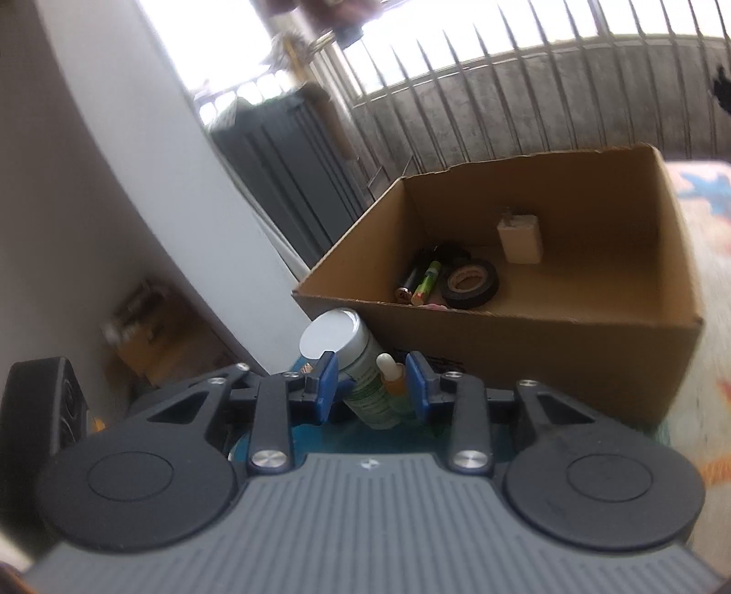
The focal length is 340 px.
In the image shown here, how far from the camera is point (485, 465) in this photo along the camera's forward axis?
0.188ft

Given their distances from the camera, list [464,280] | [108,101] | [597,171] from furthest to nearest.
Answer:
[108,101]
[464,280]
[597,171]

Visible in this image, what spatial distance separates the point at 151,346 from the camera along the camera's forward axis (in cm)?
98.1

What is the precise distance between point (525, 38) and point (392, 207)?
1501mm

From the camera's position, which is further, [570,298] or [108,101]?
[108,101]

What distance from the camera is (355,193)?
146.6cm

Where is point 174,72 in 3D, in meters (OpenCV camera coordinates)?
(-0.599, -0.680, 0.748)

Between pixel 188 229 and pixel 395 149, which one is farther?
pixel 395 149

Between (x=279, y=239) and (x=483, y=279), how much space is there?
2.965ft

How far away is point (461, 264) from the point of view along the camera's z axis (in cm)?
40.7

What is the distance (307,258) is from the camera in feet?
4.29

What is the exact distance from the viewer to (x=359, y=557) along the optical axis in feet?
0.12

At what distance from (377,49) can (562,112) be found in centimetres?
117.0

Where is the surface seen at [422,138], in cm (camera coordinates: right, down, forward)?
(33.7, -99.7, 199.1)

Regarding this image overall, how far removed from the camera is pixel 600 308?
0.28 meters

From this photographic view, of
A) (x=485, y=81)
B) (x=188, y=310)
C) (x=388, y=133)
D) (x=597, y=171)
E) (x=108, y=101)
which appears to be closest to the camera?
(x=597, y=171)

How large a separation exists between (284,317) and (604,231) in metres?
1.02

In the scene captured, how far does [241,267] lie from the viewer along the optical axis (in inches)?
39.92

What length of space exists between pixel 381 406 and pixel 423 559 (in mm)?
229

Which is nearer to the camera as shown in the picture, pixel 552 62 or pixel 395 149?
pixel 552 62

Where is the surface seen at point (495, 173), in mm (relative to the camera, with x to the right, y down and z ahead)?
(142, -136, 347)

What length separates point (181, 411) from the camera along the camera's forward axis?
74 mm

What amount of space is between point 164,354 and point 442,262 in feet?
3.38
